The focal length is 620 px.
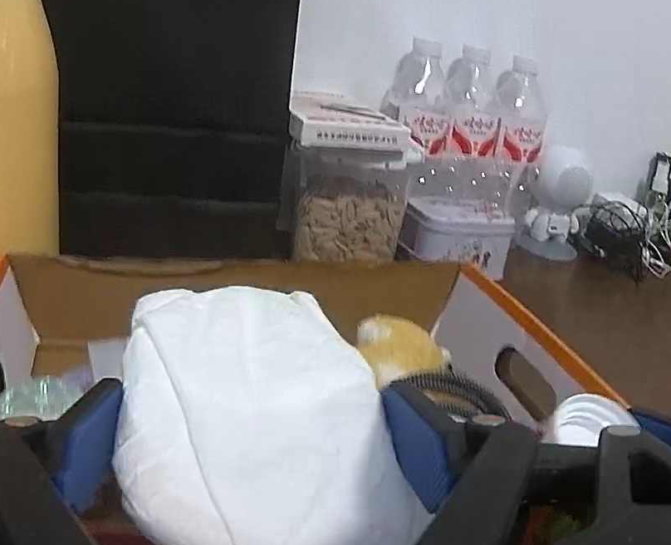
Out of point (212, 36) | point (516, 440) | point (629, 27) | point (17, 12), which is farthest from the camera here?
point (629, 27)

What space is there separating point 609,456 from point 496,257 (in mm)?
552

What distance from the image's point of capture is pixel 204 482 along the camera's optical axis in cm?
11.8

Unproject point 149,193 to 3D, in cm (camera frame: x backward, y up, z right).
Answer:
(-52.0, 6.8, -16.2)

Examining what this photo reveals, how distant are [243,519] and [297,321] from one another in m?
0.06

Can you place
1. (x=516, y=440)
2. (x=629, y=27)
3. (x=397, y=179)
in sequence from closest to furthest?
1. (x=516, y=440)
2. (x=397, y=179)
3. (x=629, y=27)

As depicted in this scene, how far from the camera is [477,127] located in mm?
651

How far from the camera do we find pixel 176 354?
13.9cm

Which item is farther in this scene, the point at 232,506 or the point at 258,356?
the point at 258,356

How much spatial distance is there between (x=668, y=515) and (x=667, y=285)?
728mm

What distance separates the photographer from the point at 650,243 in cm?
75.8

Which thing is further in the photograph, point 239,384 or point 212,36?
point 212,36

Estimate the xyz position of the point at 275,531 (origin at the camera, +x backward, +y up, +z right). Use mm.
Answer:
(-114, -51, -11)

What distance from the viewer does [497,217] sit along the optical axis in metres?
0.62

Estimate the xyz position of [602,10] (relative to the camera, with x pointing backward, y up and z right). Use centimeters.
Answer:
(-69.0, 32.5, 35.0)

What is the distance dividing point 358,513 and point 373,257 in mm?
468

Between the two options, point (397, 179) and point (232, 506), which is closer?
point (232, 506)

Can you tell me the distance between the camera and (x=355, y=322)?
45.1 centimetres

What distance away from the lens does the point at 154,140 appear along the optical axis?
0.50 metres

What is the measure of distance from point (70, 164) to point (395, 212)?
0.30 meters

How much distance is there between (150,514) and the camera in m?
0.11

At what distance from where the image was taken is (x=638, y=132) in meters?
0.78

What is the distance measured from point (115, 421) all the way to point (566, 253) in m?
0.69
